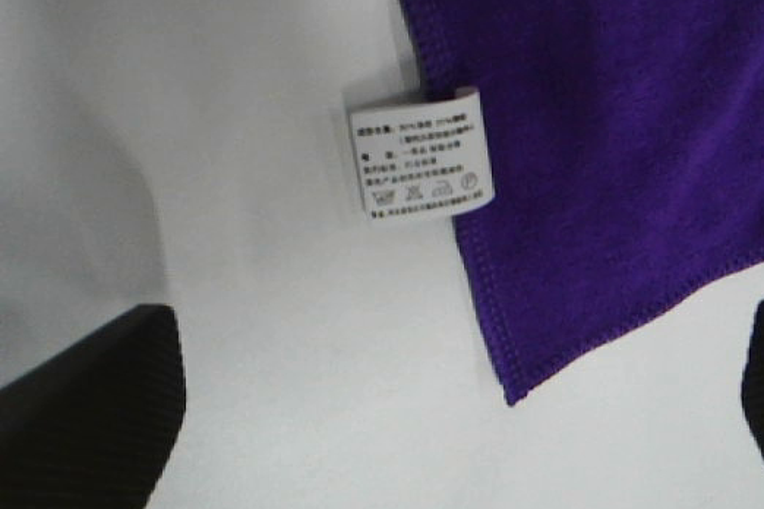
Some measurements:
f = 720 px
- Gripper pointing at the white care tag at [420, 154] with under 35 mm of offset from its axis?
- yep
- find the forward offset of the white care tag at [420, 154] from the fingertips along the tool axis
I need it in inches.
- 1.5 in
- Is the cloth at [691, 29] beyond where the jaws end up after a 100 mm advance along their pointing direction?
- nope
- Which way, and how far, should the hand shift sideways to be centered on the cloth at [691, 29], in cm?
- 5.6 cm to the right
